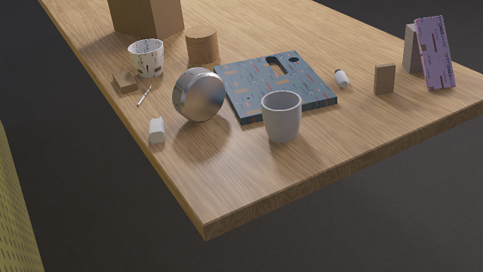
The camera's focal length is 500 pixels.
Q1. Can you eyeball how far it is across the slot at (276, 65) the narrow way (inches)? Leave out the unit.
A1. 0.9

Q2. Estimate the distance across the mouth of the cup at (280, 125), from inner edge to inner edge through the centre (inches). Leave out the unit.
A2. 2.1

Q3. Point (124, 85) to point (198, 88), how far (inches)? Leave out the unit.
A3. 8.1

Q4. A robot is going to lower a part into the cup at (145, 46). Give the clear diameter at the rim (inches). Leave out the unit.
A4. 2.5

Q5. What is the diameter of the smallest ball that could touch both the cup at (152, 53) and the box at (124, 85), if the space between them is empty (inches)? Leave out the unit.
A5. 0.6

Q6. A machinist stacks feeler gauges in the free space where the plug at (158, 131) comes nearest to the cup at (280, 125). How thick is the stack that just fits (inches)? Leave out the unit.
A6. 6.1

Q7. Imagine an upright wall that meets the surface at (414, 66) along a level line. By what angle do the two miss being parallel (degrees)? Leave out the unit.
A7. 0

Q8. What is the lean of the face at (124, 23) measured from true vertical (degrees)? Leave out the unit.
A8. 0

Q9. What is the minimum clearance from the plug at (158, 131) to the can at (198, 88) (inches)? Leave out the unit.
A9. 1.0

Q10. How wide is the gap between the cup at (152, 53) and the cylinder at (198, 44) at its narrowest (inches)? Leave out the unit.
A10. 1.9

